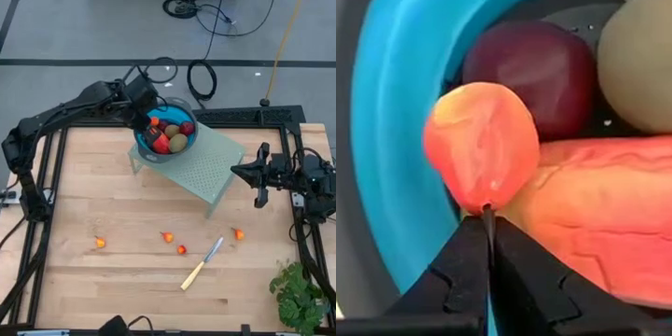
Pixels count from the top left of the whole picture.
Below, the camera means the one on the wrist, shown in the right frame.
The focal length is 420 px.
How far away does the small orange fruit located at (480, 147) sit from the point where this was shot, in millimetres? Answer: 105
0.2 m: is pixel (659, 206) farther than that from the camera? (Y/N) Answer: N
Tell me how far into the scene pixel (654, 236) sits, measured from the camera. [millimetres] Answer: 121
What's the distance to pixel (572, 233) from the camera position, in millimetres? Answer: 124
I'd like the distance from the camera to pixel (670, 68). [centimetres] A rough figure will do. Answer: 12
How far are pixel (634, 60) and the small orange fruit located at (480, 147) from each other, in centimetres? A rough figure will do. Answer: 5
